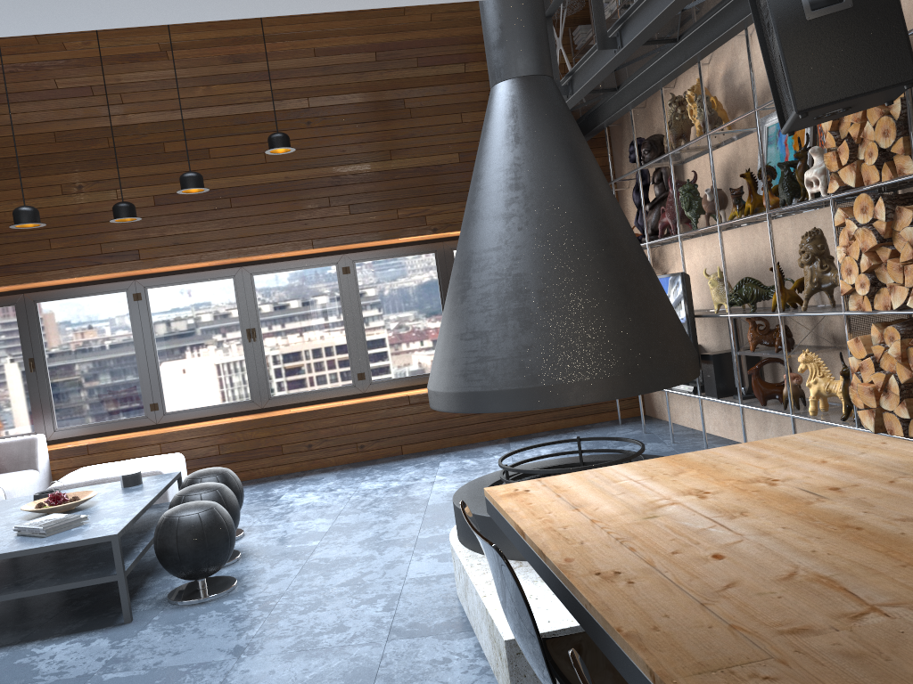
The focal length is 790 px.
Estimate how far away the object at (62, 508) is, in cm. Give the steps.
Opposite edges: (22, 510), (97, 493)
Actual size ≈ 43.7 cm
Apparent size = √((97 - 22)² + (510 - 493)²) = 77 px
Depth = focal length × actual size / apparent size = 790 × 43.7 / 77 = 448.4 cm
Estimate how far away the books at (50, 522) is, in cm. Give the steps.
Opposite edges: (16, 530), (79, 513)
Actual size ≈ 33.1 cm
Apparent size = √((79 - 16)² + (530 - 513)²) = 65 px
Depth = focal length × actual size / apparent size = 790 × 33.1 / 65 = 402.3 cm
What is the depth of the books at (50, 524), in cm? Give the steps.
Opposite edges: (19, 534), (85, 514)
Actual size ≈ 35.4 cm
Apparent size = √((85 - 19)² + (534 - 514)²) = 69 px
Depth = focal length × actual size / apparent size = 790 × 35.4 / 69 = 405.3 cm
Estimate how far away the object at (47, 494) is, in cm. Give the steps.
Opposite edges: (33, 496), (59, 490)
Actual size ≈ 17.0 cm
Apparent size = √((59 - 33)² + (496 - 490)²) = 27 px
Depth = focal length × actual size / apparent size = 790 × 17.0 / 27 = 497.4 cm
